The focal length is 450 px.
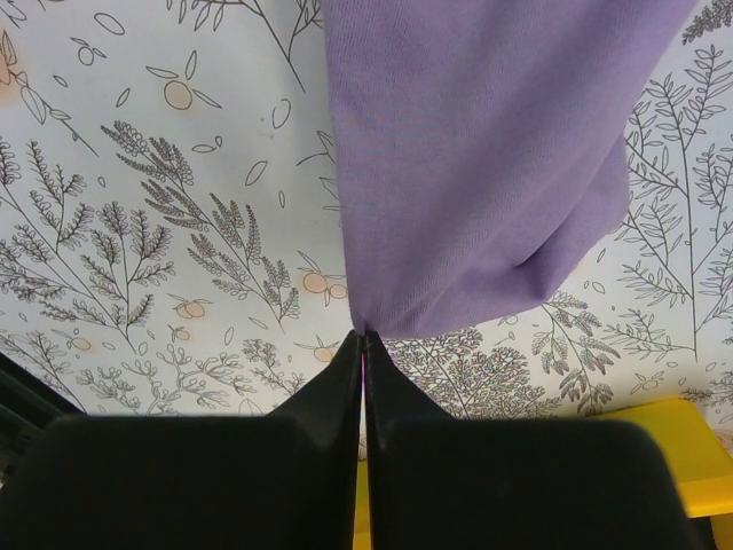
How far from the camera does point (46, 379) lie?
0.810 ft

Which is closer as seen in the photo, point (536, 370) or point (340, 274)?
point (340, 274)

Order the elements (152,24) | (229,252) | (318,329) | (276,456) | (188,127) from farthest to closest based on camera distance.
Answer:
(318,329) > (229,252) > (188,127) > (152,24) > (276,456)

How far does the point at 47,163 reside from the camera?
162mm

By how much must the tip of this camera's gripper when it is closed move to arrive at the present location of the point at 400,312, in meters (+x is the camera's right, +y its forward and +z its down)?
(0.014, 0.018, -0.007)

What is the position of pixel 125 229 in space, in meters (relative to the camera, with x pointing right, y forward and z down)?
(-0.098, 0.180, -0.020)

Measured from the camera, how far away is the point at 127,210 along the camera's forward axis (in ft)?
0.572

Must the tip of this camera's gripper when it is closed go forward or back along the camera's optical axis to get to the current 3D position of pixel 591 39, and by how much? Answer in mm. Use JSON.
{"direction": "back", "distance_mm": 21}

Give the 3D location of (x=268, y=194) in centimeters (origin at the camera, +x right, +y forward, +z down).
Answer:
(-3.7, 16.9, -3.2)

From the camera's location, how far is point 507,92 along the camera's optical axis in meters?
0.139

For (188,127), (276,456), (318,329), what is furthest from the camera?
(318,329)

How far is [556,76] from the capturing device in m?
0.134

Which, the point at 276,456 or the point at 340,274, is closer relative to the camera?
the point at 276,456

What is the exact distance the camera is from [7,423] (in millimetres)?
272

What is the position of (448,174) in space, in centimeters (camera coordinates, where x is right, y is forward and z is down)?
(2.8, 15.4, -3.6)

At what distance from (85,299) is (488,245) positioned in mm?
181

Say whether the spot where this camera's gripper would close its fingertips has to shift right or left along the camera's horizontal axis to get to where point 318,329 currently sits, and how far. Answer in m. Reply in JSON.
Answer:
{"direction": "left", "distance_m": 0.022}

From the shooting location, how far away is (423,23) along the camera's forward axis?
0.128 m

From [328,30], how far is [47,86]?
0.311 ft

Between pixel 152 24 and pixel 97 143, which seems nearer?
pixel 152 24

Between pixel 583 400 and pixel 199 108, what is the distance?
0.238 metres

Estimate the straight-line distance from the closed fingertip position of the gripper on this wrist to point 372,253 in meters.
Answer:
0.033

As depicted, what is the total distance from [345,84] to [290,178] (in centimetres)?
4.1

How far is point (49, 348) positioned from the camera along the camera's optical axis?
0.230m

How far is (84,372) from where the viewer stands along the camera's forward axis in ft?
0.793

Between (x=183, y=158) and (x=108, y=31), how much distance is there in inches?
1.68

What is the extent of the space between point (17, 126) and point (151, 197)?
0.047m
